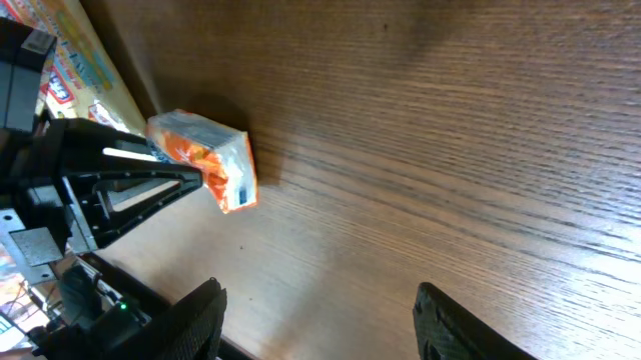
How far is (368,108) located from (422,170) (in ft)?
0.124

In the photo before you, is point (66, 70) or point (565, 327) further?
point (66, 70)

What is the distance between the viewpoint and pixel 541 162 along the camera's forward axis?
0.394 feet

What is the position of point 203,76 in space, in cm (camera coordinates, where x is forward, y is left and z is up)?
(19.9, 7.0, 6.3)

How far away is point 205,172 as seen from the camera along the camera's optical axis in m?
0.195

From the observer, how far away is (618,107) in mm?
101

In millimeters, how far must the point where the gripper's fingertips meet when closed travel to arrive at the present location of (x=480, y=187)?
88

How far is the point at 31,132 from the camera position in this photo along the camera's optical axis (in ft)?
0.547

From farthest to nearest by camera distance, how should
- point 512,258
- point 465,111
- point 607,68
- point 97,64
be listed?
point 97,64 > point 512,258 > point 465,111 > point 607,68

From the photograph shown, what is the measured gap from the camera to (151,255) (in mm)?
439

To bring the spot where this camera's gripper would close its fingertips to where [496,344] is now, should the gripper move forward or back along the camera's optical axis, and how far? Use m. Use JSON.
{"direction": "back", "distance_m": 0.035}

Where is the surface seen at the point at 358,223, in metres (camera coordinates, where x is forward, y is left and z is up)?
(0.190, -0.023, -0.026)

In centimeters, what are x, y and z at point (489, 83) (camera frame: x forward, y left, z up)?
(11.7, -6.2, 3.5)

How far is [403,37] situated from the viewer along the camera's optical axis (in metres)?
0.125

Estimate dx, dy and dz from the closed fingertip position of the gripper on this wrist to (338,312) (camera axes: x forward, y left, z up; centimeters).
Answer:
(15.6, -1.6, -6.8)

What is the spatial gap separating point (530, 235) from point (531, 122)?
1.99 inches

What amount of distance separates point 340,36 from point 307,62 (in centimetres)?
2.2

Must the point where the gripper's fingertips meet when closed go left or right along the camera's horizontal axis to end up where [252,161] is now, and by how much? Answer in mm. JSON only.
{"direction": "left", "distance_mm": 40}

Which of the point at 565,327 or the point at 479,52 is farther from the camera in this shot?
the point at 565,327

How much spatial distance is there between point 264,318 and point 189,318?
288 millimetres

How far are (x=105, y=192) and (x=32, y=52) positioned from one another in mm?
81

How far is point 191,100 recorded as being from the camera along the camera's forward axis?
0.714ft

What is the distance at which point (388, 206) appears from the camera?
17.1 centimetres

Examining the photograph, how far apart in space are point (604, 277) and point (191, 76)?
233 mm

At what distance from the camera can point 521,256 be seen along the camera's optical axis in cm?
14.3

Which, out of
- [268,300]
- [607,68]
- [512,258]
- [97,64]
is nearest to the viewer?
[607,68]

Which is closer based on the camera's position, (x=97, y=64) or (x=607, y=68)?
(x=607, y=68)
